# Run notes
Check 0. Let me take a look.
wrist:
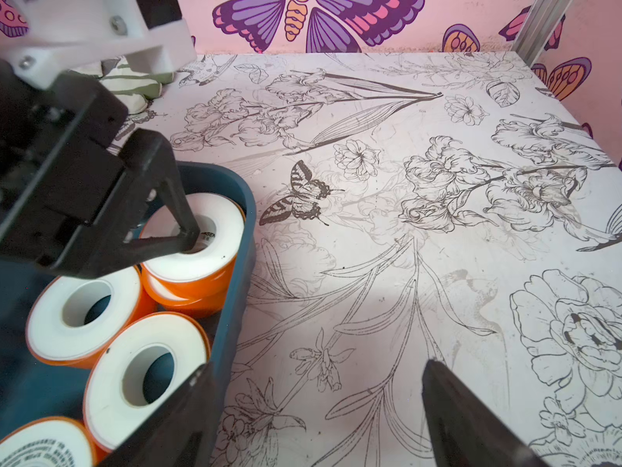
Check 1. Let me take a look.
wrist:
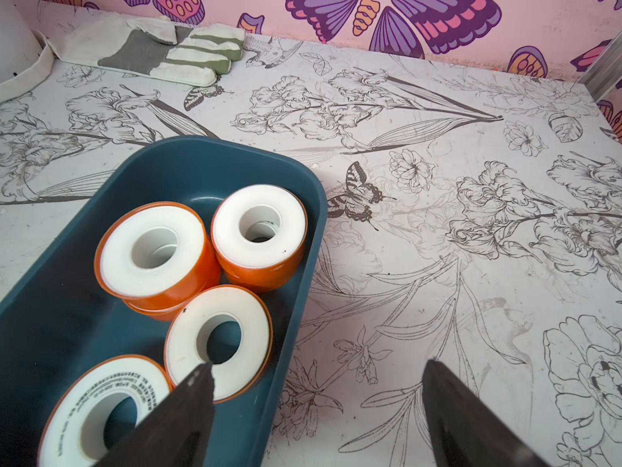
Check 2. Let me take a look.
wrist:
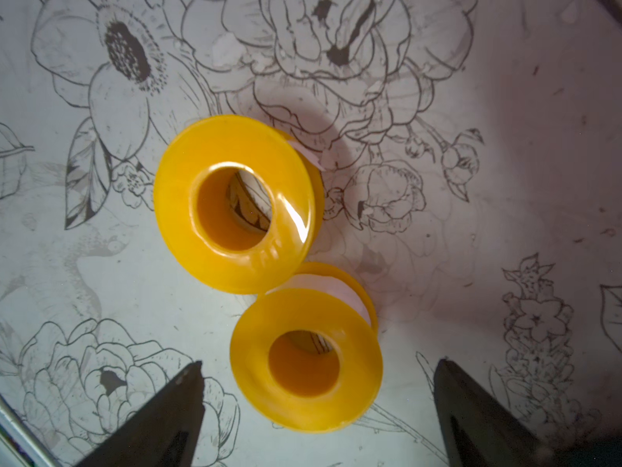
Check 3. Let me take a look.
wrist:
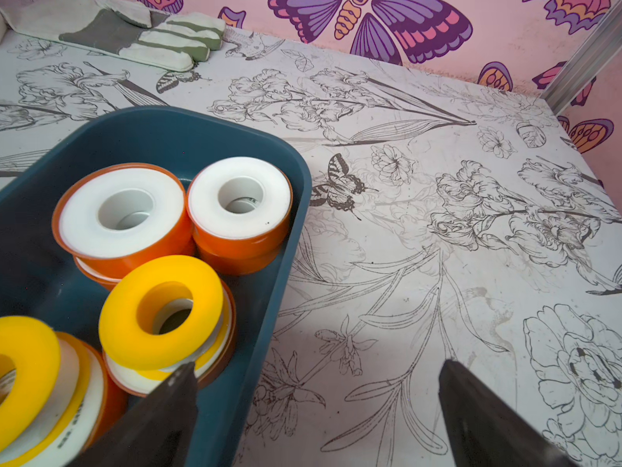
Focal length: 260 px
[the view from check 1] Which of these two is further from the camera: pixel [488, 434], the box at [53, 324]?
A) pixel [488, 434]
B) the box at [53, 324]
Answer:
B
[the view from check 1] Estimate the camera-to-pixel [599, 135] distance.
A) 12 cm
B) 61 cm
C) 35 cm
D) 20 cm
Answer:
C
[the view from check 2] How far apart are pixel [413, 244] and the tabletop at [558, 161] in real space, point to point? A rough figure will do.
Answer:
6 cm
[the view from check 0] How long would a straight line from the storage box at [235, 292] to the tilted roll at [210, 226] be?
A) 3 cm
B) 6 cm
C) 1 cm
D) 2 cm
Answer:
B
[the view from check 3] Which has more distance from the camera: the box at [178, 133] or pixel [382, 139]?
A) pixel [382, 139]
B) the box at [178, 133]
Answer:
A
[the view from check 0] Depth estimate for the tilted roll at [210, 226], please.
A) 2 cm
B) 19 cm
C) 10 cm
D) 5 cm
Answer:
B
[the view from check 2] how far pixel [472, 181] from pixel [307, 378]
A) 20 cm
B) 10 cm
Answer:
B
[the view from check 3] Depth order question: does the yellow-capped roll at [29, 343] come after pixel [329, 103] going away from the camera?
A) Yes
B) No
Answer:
B
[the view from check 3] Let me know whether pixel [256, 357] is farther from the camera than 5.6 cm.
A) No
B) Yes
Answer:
B
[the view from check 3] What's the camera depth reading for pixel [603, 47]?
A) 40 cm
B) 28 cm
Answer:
A
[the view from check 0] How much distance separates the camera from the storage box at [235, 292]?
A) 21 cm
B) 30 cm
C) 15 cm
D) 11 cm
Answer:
C
